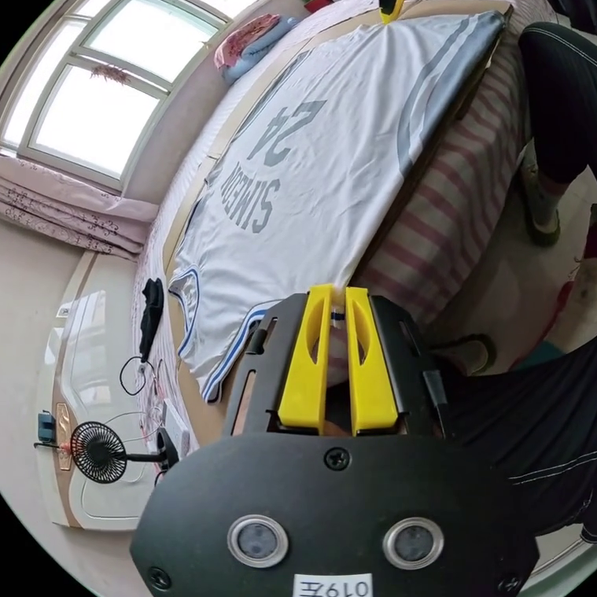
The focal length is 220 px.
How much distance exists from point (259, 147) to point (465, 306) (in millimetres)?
1113

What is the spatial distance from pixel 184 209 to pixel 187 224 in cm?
43.8

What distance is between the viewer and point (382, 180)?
287mm

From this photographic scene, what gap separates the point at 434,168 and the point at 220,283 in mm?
538

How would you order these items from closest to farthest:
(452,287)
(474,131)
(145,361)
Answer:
(474,131) → (452,287) → (145,361)

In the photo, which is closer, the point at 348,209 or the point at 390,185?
the point at 390,185

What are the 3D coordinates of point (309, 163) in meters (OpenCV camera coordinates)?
(0.016, -0.284, 0.415)

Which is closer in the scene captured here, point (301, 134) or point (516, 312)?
point (301, 134)

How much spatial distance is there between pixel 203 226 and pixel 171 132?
8.846ft

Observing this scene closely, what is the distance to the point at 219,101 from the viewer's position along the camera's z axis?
218.1 cm

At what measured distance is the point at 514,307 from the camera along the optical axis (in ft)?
2.275

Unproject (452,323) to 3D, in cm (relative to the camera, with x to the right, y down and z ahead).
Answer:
(74.4, 13.2, 90.6)

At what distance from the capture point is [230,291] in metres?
0.520

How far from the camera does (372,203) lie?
29.4 centimetres

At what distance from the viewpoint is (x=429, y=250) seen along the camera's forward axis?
12.27 inches

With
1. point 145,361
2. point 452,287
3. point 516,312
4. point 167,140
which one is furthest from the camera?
point 167,140

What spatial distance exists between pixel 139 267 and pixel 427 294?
3020 mm

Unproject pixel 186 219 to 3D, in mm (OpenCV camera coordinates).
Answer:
(-646, -430, 1128)

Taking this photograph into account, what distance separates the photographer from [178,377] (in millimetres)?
724

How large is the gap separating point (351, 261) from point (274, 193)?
0.969 feet

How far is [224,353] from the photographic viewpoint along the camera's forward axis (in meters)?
0.470

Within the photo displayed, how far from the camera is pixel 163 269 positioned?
4.264 ft
